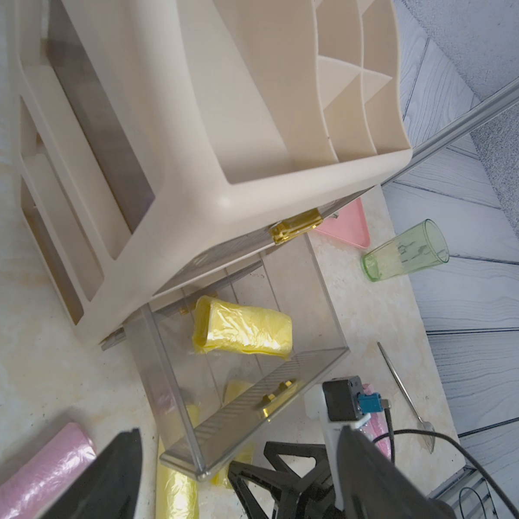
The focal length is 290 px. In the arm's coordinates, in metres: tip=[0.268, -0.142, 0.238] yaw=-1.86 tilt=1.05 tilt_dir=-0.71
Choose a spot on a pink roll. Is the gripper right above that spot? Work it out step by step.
Pink roll: pixel (62, 460)
Where the gripper would land: (88, 428)
Error right in the picture ~ -0.020 m
Error up in the picture ~ -0.020 m
Picture right, in the arm's axes = (cos(yaw), sin(yaw)) = (cos(-1.86), sin(-1.86)) = (-0.285, -0.958)
Picture up, in the arm's axes = (-sin(yaw), cos(yaw)) = (0.958, -0.285)
Move = error right * picture right + error up * picture up = -0.020 * (-0.285, -0.958) + (-0.020) * (0.958, -0.285) = (-0.013, 0.025) m
Goal = tip + move = (0.268, -0.142) + (-0.013, 0.025) = (0.255, -0.117) m
Length of the move = sqrt((-0.013)**2 + 0.025**2) = 0.028 m
Lined up (within 0.02 m)? 0.028 >= 0.02, so no
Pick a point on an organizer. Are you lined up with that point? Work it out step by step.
Organizer: pixel (263, 116)
Where the gripper would land: (88, 428)
Error right in the picture ~ 0.013 m
Error up in the picture ~ 0.143 m
Picture right, in the arm's axes = (cos(yaw), sin(yaw)) = (cos(-1.86), sin(-1.86)) = (-0.285, -0.958)
Picture up, in the arm's axes = (-sin(yaw), cos(yaw)) = (0.958, -0.285)
Move = error right * picture right + error up * picture up = 0.013 * (-0.285, -0.958) + 0.143 * (0.958, -0.285) = (0.133, -0.053) m
Goal = tip + move = (0.268, -0.142) + (0.133, -0.053) = (0.401, -0.195) m
Length of the move = sqrt(0.133**2 + (-0.053)**2) = 0.143 m
Lined up (within 0.02 m)? 0.143 >= 0.02, so no
